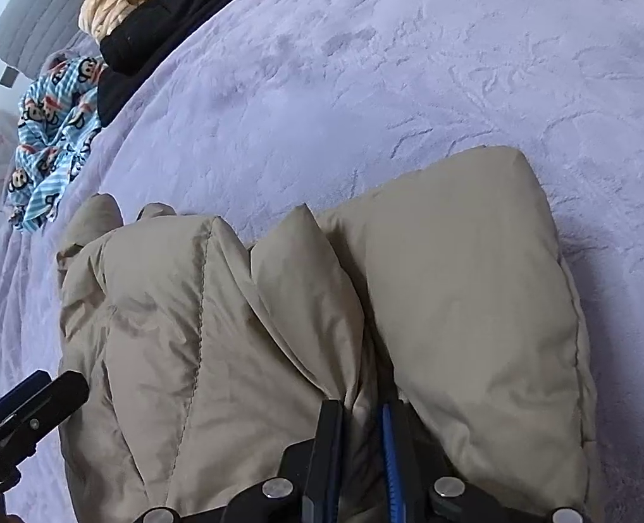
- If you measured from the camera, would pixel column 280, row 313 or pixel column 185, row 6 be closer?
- I'd say pixel column 280, row 313.
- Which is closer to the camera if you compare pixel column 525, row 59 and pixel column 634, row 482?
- Looks like pixel column 634, row 482.
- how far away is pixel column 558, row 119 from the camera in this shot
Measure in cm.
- The depth is 15.9 cm.
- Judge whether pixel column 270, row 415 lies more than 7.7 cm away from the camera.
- yes
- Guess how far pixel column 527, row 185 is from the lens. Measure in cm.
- About 9.7 cm from the camera.
